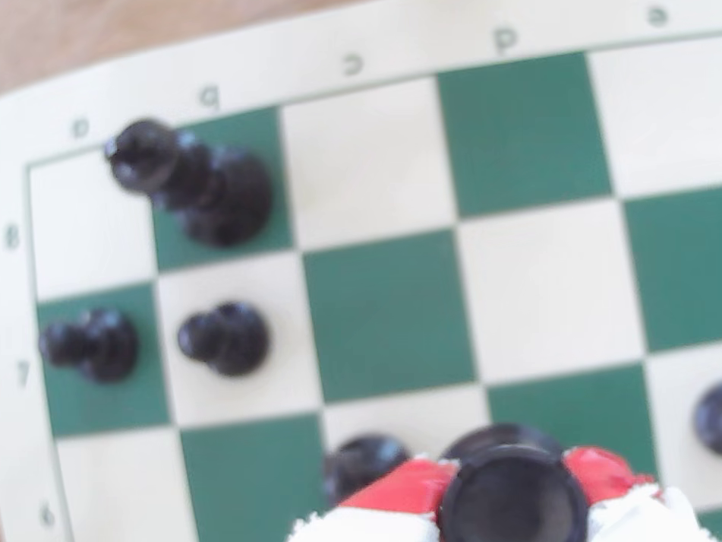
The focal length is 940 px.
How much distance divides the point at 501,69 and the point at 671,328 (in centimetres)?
7.3

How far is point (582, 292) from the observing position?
210 millimetres

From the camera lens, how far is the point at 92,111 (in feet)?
0.780

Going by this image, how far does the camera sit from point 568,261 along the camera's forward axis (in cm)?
21.2

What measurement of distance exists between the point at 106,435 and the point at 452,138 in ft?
0.374

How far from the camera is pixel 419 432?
0.702ft

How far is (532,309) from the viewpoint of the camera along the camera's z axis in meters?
0.212

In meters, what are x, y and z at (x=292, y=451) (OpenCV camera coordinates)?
(-0.017, 0.043, 0.219)

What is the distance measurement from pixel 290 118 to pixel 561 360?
8.7cm

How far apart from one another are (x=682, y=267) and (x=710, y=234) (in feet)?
0.035

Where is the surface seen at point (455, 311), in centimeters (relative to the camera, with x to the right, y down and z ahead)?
(2.2, 0.9, 21.5)

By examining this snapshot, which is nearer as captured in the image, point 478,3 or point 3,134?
point 478,3

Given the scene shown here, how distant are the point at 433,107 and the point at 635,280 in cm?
6.3

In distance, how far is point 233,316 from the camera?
0.217 meters

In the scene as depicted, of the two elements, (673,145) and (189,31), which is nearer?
(673,145)

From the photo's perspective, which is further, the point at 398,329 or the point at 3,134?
the point at 3,134

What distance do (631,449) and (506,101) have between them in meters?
0.087

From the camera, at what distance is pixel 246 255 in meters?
0.226

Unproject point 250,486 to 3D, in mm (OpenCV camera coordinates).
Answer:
(-27, 52, 220)

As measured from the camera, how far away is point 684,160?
0.209 m

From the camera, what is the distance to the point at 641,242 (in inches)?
8.22
